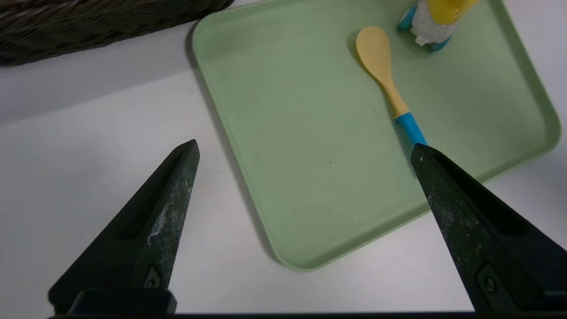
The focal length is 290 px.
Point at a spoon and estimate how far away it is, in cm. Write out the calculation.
Pixel: (373, 42)
Endpoints: (366, 27), (402, 126)
Size in pixels = √((402 − 366)² + (126 − 27)²) = 105 px
Real size ≈ 11.6 cm
Distance = focal length × real size ÷ size in pixels = 290 × 11.6 ÷ 105 = 32.0 cm
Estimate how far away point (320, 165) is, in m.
0.291
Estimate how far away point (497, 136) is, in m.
0.336
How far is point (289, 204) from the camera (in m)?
0.279
